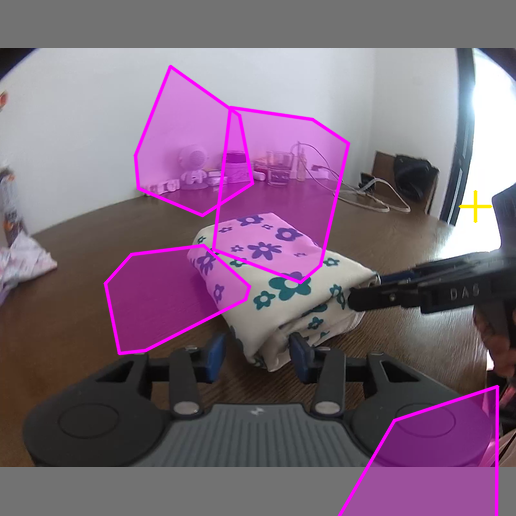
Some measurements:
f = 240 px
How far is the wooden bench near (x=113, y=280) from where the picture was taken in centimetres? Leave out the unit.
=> 26.4
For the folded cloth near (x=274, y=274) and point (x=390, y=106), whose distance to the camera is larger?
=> point (x=390, y=106)
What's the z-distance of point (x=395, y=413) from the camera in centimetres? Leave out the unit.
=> 5.2
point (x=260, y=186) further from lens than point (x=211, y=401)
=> Yes.
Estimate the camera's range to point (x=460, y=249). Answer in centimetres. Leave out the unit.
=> 45.3
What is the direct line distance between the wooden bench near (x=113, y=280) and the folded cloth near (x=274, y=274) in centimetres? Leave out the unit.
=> 21.0
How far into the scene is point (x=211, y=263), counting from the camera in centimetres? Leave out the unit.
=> 22.0
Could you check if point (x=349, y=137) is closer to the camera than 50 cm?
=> No.
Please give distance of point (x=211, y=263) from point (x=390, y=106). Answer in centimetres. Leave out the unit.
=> 173.0
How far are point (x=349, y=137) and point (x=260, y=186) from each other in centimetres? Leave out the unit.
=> 90.3
